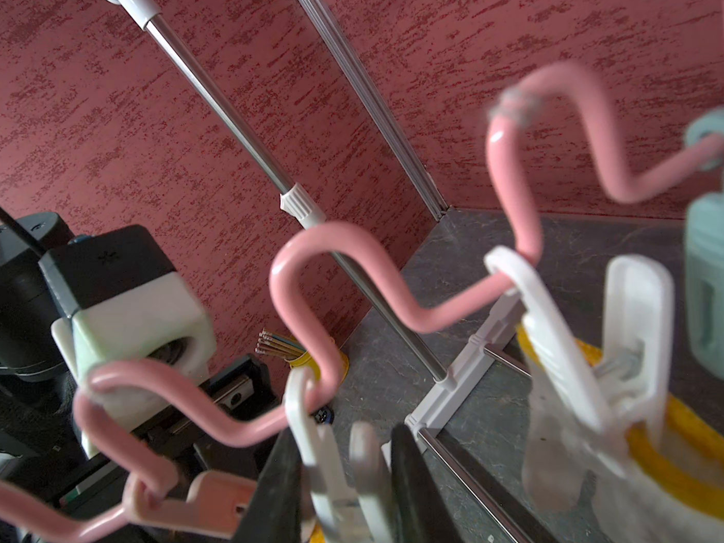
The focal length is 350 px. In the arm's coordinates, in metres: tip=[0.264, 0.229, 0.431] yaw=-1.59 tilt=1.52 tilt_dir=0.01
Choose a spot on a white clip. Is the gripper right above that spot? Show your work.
White clip: pixel (372, 537)
Spot straight below the gripper: (350, 448)
Offset right in the image ≈ -0.001 m
Offset up in the image ≈ -0.016 m
Image right, in the arm's axes = (cos(yaw), sin(yaw)) = (cos(-1.59), sin(-1.59)) = (-0.019, -1.000)
Image up, in the arm's axes = (-sin(yaw), cos(yaw)) = (1.000, -0.019)
Move = offset right × image right + offset up × image up = -0.001 × (-0.019, -1.000) + (-0.016) × (1.000, -0.019) = (-0.016, 0.001) m
New position = tip + move = (0.264, 0.229) + (-0.016, 0.001) = (0.248, 0.230) m
Length of the move = √((-0.016)² + 0.001²) = 0.016 m
Lined up (within 0.02 m)? 0.016 < 0.02, so yes
